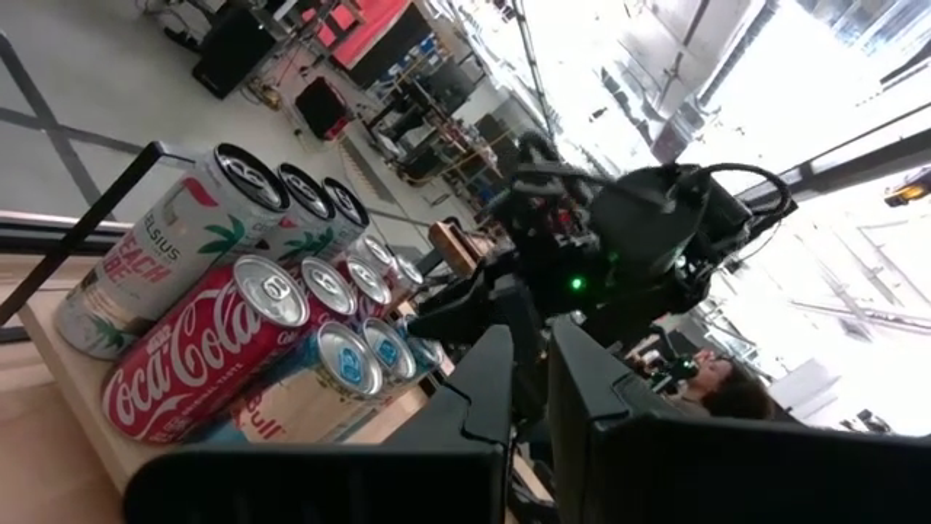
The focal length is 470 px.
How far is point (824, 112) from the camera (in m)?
2.828
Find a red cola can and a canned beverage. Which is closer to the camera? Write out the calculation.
Red cola can: at (370, 286), depth ≈ 40.9 cm
Canned beverage: at (230, 328), depth ≈ 26.3 cm
Compare the depths: 26.3 < 40.9
Closer to the camera: canned beverage
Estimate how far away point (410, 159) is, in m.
5.050
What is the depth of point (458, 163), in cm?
506.4
